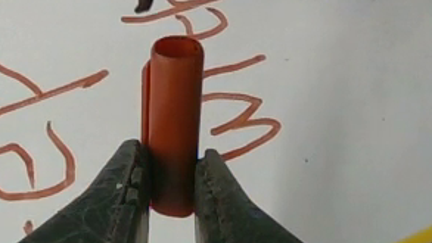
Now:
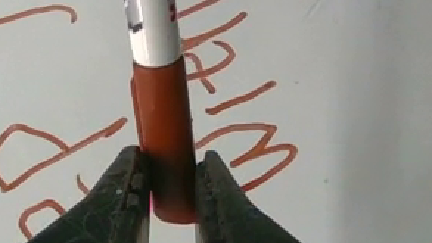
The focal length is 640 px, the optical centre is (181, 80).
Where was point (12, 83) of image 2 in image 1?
out of view
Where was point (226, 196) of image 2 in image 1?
on the gripper
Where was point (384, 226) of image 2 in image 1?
[359, 212]
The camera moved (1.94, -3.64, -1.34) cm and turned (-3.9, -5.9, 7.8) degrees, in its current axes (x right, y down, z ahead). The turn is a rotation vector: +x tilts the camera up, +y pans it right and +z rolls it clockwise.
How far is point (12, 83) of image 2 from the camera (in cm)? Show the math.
In image 1: out of view, so can't triangulate
Depth by eye ≈ 29.0 cm
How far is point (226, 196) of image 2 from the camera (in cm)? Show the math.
In image 1: it moves with the camera, so can't triangulate
Depth by eye ≈ 10.6 cm
